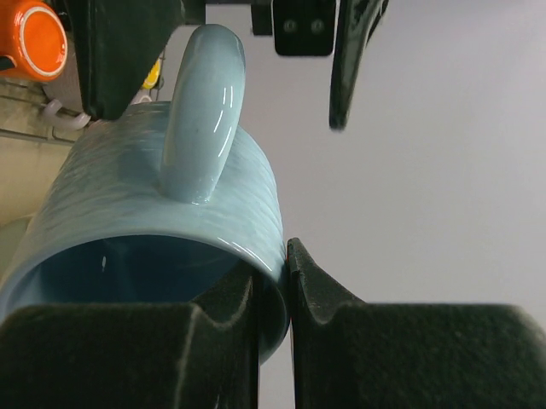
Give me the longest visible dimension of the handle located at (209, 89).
51 mm
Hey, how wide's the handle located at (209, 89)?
17 mm
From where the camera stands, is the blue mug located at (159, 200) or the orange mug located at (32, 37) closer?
the blue mug
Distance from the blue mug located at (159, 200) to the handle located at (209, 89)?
33 mm
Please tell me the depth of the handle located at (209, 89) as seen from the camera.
82 mm
